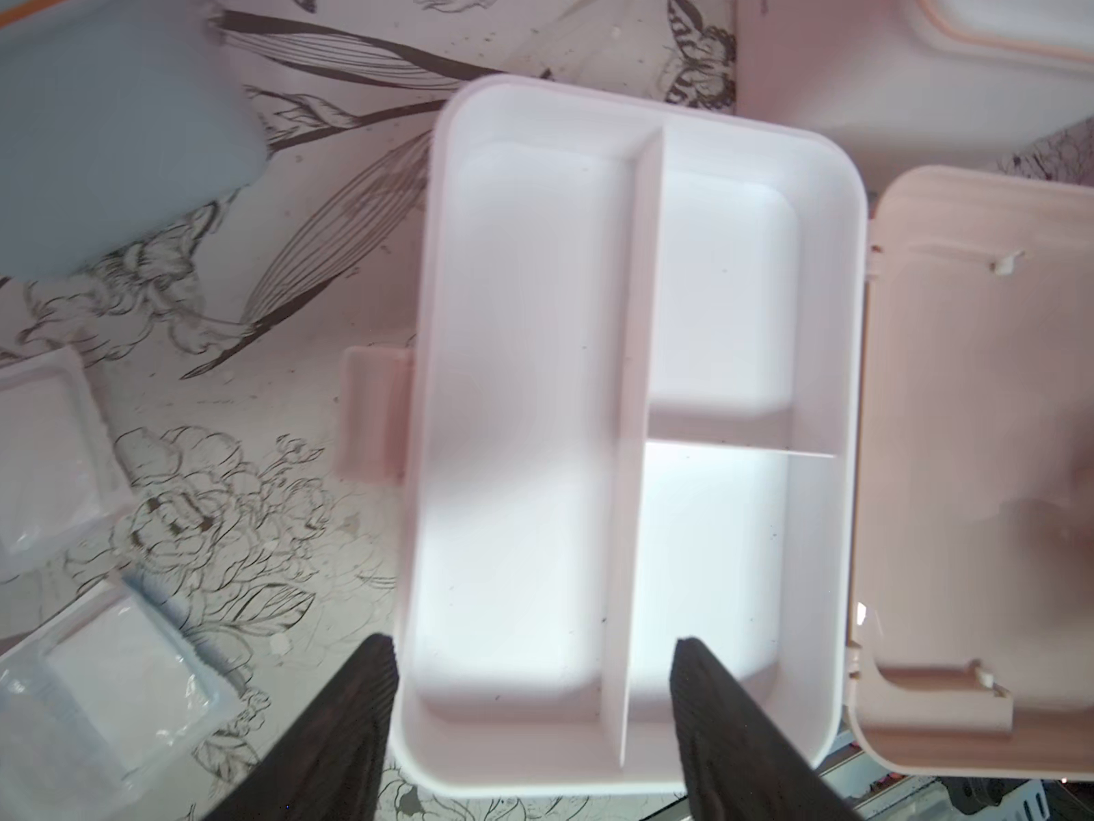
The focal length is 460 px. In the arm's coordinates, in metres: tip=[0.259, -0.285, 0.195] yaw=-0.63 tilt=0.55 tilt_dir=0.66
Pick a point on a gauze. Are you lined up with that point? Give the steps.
Gauze: pixel (93, 683)
Spot straight below the gripper: (503, 567)
Error right in the image ≈ -0.202 m
Error up in the image ≈ -0.076 m
Image right, in the arm's axes = (cos(yaw), sin(yaw)) = (cos(-0.63), sin(-0.63)) = (0.808, -0.589)
Image up, in the arm's axes = (-sin(yaw), cos(yaw)) = (0.589, 0.808)
Move = error right × image right + error up × image up = -0.202 × (0.808, -0.589) + (-0.076) × (0.589, 0.808) = (-0.208, 0.058) m
Target = tip + move = (0.259, -0.285) + (-0.208, 0.058) = (0.051, -0.227) m
Distance to move = √((-0.208)² + 0.058²) = 0.216 m
Lined up (within 0.02 m)? 0.216 ≥ 0.02, so no
